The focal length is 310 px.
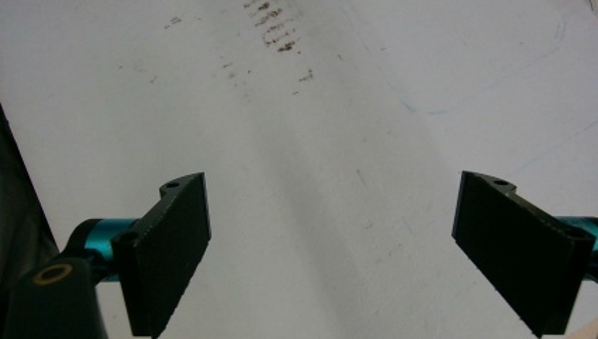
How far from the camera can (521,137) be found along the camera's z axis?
26.5cm

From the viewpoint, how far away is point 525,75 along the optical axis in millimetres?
274

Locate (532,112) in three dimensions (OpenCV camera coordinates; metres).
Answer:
(0.206, -0.050, 0.269)

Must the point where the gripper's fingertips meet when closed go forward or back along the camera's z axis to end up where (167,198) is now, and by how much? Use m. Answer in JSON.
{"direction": "back", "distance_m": 0.031}

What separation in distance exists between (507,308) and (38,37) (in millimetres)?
457

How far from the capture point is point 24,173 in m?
0.292

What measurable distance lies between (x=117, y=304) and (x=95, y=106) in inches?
6.41

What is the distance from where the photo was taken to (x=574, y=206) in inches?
10.10

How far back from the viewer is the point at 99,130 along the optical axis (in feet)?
0.840

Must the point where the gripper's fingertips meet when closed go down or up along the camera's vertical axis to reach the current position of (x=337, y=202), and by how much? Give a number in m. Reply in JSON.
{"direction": "down", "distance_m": 0.021}

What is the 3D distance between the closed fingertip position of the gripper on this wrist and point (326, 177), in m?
0.142

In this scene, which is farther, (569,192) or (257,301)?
(569,192)

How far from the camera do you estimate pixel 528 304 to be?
0.073m

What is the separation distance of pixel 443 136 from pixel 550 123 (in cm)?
9.8

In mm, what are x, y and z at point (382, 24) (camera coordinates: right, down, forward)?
(77, -131, 278)

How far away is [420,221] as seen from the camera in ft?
0.822

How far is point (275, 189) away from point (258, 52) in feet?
0.402

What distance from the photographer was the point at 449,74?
0.893 feet

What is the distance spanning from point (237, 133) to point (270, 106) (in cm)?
3.6

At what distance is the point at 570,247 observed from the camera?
0.062 meters

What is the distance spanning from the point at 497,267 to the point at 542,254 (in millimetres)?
17

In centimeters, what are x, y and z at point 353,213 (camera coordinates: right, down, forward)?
(4.4, 3.7, 25.0)

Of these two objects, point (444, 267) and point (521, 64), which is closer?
point (444, 267)

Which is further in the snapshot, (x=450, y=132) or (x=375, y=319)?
(x=450, y=132)

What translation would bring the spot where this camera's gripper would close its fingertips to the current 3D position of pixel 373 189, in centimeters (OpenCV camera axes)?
(5.3, 1.1, 14.1)
